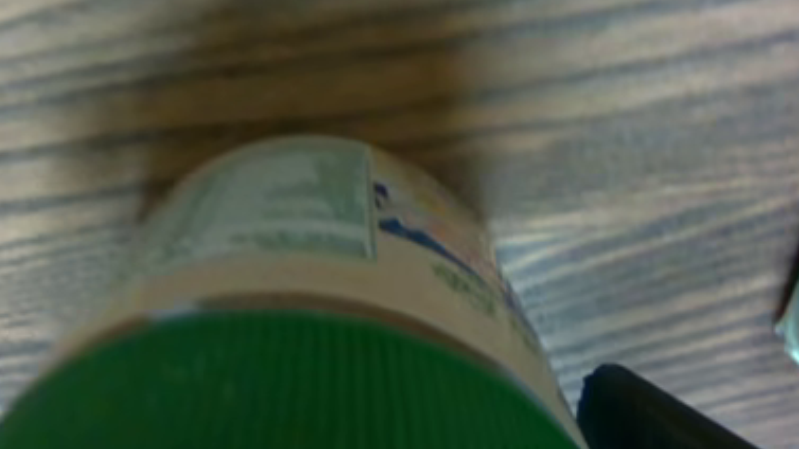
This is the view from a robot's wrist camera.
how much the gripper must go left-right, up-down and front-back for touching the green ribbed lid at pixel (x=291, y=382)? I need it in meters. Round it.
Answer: left by 0.00 m, up by 0.03 m, back by 0.02 m
